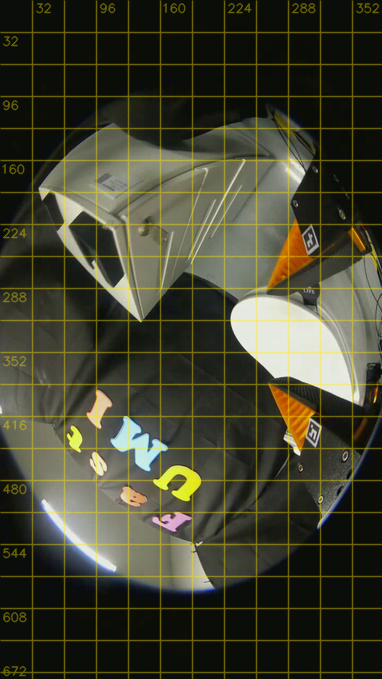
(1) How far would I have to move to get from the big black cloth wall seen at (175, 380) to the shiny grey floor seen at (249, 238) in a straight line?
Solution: 87.9 centimetres.
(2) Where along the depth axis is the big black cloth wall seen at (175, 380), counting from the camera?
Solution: 100.8 centimetres.
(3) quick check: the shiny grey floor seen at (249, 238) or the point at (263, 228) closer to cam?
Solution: The point at (263, 228).
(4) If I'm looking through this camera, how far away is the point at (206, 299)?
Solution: 114.1 centimetres.
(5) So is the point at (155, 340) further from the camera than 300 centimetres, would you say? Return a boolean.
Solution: False
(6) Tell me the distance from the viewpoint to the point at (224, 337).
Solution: 108.0 centimetres.
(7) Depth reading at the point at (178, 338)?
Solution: 106.7 centimetres.
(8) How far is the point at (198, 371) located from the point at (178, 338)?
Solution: 24.1 centimetres.
